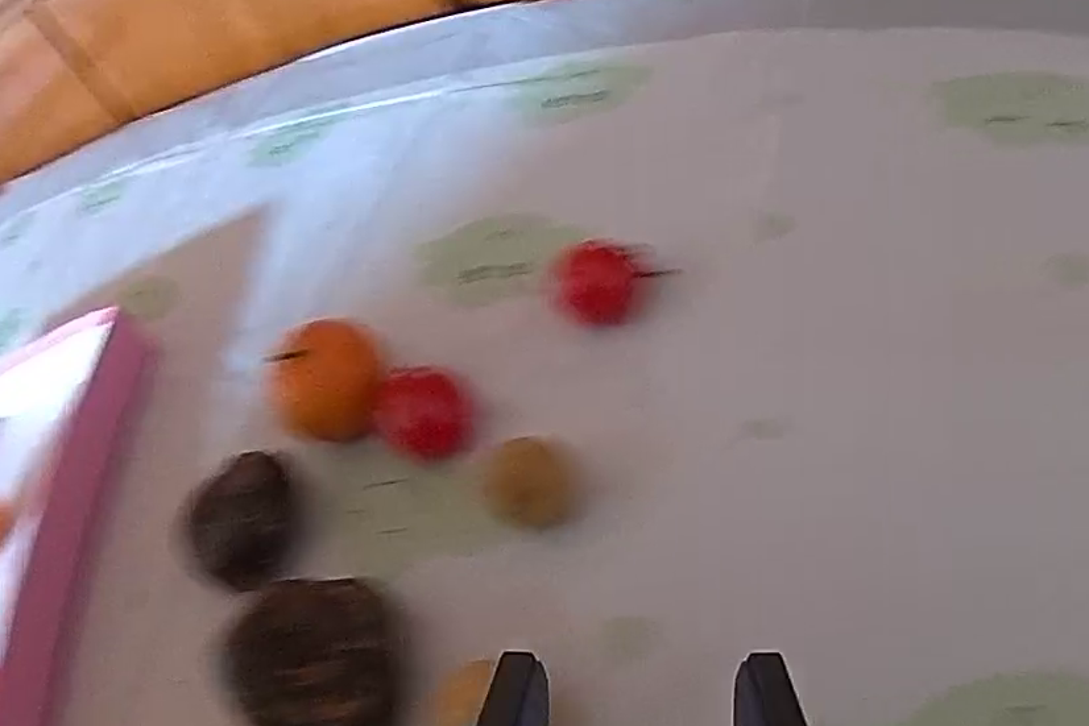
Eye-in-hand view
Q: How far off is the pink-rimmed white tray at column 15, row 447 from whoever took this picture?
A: 0.33 m.
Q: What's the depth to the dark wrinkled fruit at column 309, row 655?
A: 0.18 m.
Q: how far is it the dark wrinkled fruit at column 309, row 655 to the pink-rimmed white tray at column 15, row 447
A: 0.28 m.
